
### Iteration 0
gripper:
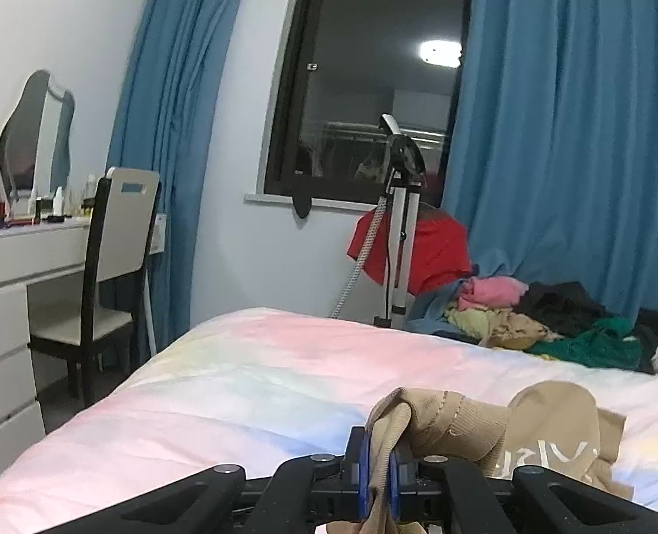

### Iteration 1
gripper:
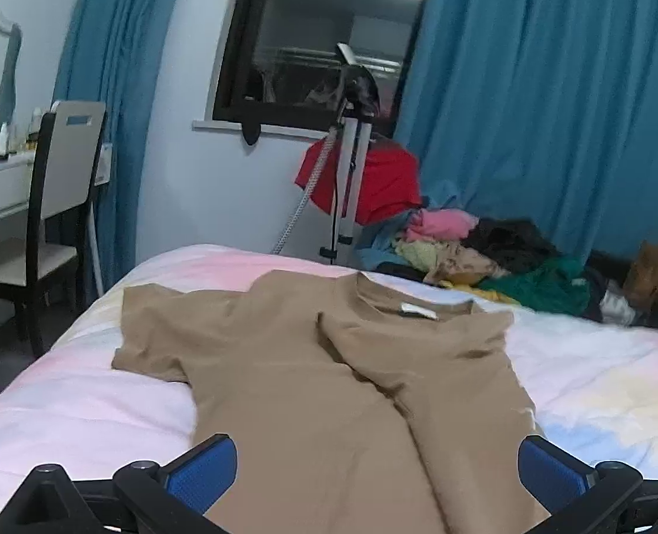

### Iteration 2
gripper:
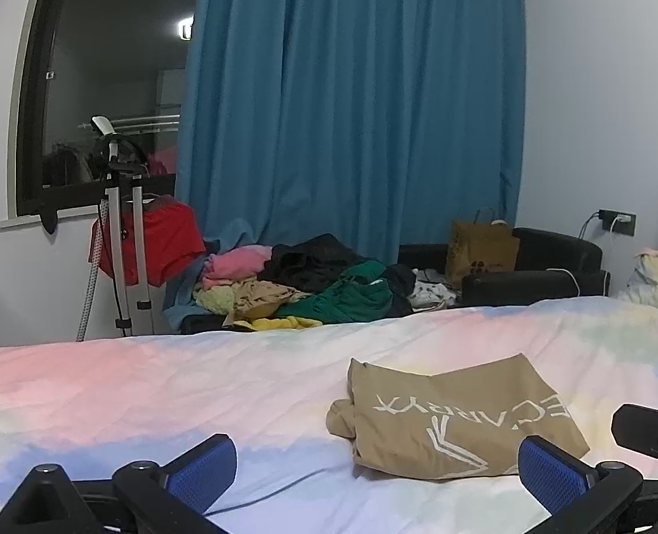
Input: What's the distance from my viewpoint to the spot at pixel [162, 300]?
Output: 1.55 meters.
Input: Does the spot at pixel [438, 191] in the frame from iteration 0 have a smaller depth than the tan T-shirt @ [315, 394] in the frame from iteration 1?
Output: No.
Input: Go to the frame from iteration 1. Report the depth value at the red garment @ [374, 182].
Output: 1.41 meters.
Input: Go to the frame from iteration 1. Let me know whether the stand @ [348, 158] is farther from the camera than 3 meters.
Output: No.
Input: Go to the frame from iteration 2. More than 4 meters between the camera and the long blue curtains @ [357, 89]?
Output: No.
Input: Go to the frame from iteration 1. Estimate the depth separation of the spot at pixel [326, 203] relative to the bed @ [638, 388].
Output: 0.94 meters.
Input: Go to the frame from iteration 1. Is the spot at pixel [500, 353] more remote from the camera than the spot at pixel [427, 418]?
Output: Yes.
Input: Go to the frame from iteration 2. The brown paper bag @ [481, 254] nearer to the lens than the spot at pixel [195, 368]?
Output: No.
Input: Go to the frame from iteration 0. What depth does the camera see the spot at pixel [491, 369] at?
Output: 0.67 meters.
